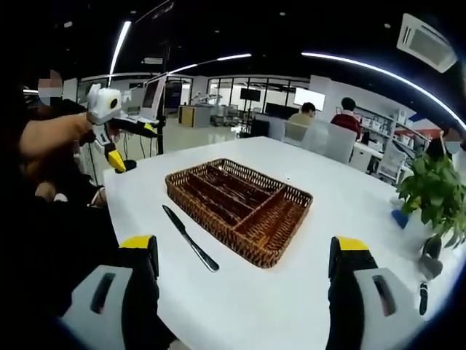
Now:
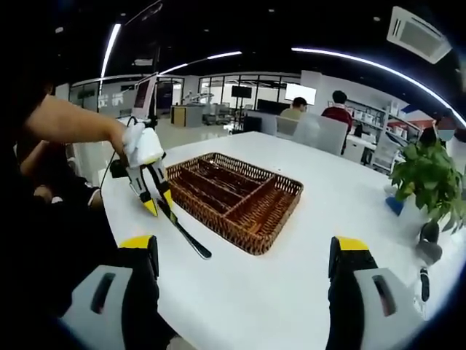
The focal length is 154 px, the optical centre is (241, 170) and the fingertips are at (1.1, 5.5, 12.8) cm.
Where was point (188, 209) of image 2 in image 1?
[196, 218]
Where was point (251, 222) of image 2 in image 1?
[260, 233]
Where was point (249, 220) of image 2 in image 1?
[257, 232]
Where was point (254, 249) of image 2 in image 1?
[262, 263]
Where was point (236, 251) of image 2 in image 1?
[244, 264]
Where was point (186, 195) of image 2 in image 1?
[195, 204]
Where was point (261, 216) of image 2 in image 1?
[269, 228]
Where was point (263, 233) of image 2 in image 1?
[272, 246]
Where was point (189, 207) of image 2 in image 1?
[197, 216]
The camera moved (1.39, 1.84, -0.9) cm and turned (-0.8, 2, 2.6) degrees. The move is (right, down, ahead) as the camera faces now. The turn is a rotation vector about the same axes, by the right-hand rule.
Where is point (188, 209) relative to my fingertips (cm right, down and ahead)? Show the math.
In image 1: (196, 218)
Lens distortion: small
Without the rotation = (196, 218) rotated by (0.8, -2, -2.6) degrees = (193, 218)
Disparity in y = 218 - 209 = 9 px, too small to triangulate
Depth by eye ≈ 33.6 cm
Right of the camera ≈ -12.5 cm
Down from the camera ≈ 9.3 cm
Offset = (right, down, depth) - fingertips = (-12.5, 9.3, 33.6) - (1.1, 5.5, 12.8) = (-13.6, 3.8, 20.8) cm
Between the fingers? no
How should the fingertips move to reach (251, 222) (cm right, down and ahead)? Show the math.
In image 1: (260, 233)
Lens distortion: small
Without the rotation = (260, 233) rotated by (0.8, -2, -2.6) degrees = (257, 229)
Disparity in y = 229 - 222 = 7 px, too small to triangulate
Depth by eye ≈ 32.9 cm
Right of the camera ≈ 2.3 cm
Down from the camera ≈ 11.6 cm
Offset = (right, down, depth) - fingertips = (2.3, 11.6, 32.9) - (1.1, 5.5, 12.8) = (1.2, 6.1, 20.1) cm
Between the fingers? no
